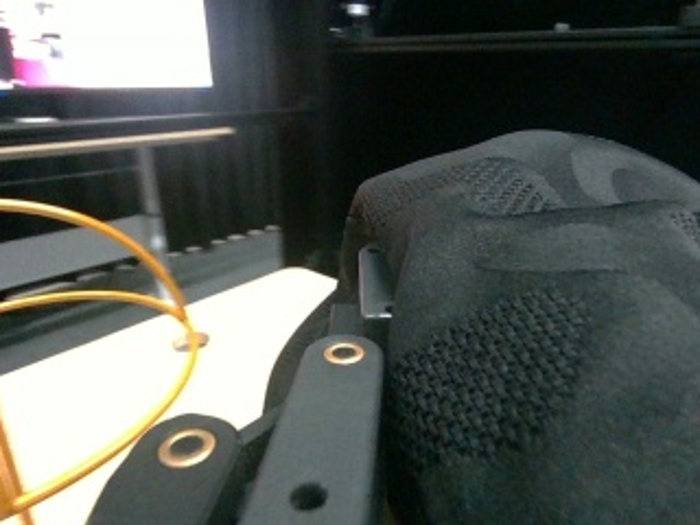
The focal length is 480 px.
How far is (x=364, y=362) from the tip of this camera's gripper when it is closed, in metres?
0.04

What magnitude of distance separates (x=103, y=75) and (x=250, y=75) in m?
0.89

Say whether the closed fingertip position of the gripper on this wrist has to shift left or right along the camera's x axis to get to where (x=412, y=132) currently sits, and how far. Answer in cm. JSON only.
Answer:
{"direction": "right", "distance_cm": 17.3}

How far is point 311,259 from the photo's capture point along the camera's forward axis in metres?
1.77

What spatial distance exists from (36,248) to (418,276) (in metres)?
1.87

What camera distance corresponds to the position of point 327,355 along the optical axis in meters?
0.08

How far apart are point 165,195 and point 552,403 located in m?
2.50

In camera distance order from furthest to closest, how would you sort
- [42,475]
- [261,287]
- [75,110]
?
[75,110], [261,287], [42,475]

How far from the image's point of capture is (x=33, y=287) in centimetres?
203.6

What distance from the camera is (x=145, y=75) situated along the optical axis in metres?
1.72

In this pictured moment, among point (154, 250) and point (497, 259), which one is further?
point (154, 250)

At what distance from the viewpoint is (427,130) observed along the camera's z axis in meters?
1.36

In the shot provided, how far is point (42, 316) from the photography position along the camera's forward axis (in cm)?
192.1

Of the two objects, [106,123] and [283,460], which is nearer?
[283,460]

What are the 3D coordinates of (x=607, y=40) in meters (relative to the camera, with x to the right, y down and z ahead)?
(0.518, -0.447, 0.940)

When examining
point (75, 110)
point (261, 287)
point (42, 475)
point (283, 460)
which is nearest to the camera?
point (283, 460)

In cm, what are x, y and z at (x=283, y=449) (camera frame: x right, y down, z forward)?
(-0.8, 2.3, 5.9)

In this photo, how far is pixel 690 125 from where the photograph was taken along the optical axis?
93.6 centimetres

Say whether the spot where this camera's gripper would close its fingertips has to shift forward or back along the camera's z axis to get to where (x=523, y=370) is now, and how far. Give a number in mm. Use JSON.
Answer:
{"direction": "back", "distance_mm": 50}

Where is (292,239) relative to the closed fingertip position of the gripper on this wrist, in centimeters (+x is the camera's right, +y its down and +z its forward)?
(-22.0, -9.0, 161.0)

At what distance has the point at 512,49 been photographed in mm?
1078

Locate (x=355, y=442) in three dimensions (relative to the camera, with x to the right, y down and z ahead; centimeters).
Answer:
(0.1, 2.3, 6.1)

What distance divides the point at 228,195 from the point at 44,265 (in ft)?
3.54

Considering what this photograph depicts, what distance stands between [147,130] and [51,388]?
931 millimetres

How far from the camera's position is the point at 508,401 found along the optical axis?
0.205 ft

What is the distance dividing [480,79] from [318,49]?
501 mm

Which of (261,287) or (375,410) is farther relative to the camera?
(261,287)
